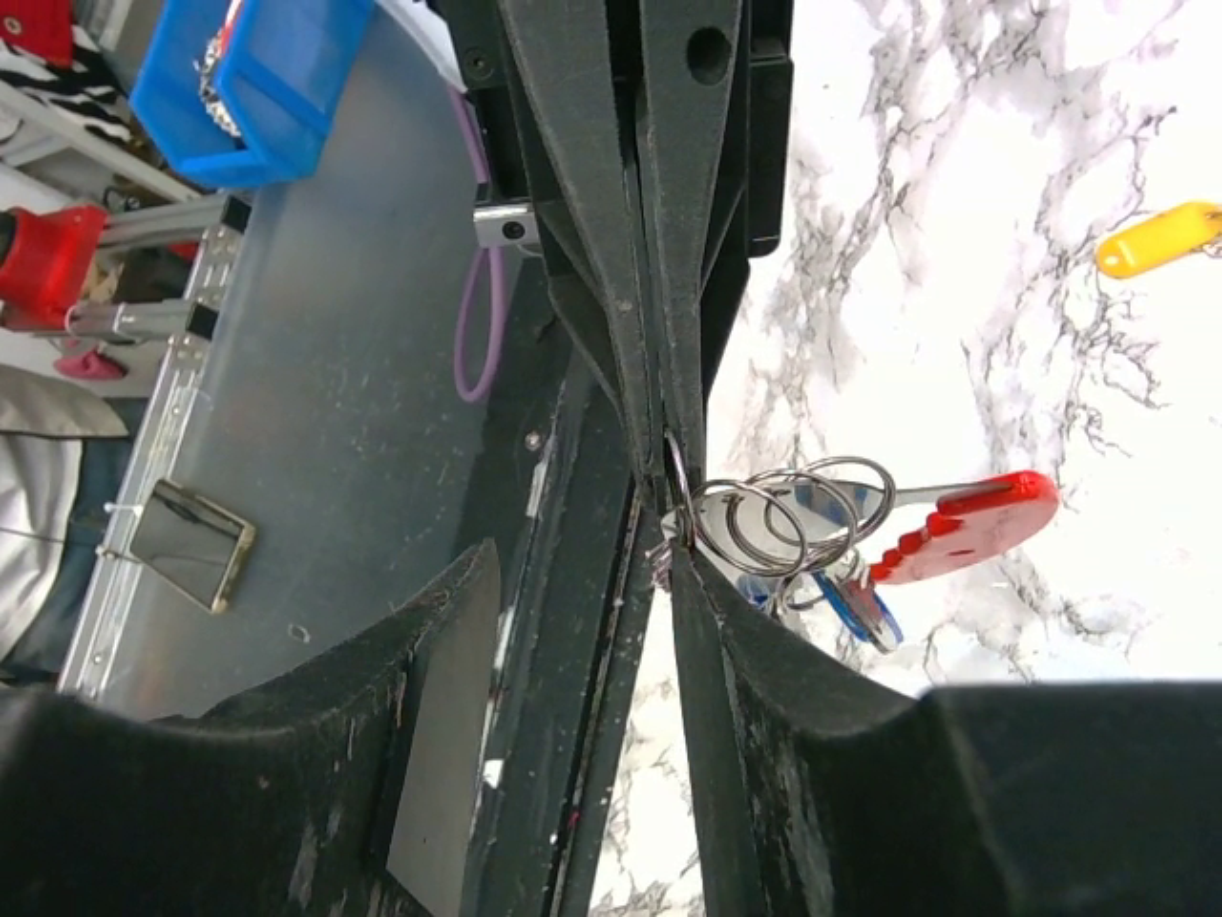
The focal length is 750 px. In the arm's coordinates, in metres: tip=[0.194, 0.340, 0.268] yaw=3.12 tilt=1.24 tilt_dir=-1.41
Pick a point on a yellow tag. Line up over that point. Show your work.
Yellow tag: pixel (1173, 234)
Going straight down, the gripper lands at: (858, 645)
Error right in the picture ≈ 0.161 m
Error up in the picture ≈ 0.171 m
Picture right, in the arm's axes = (cos(yaw), sin(yaw)) = (cos(3.12), sin(3.12)) = (-1.000, 0.022)
Picture up, in the arm's axes = (-sin(yaw), cos(yaw)) = (-0.022, -1.000)
Move = error right * picture right + error up * picture up = 0.161 * (-1.000, 0.022) + 0.171 * (-0.022, -1.000) = (-0.165, -0.167) m
New position = tip + move = (0.194, 0.340) + (-0.165, -0.167) = (0.029, 0.173) m
Length of the move = sqrt((-0.165)^2 + (-0.167)^2) = 0.235 m
Lined up before the move (within 0.02 m)? 0.235 >= 0.02, so no
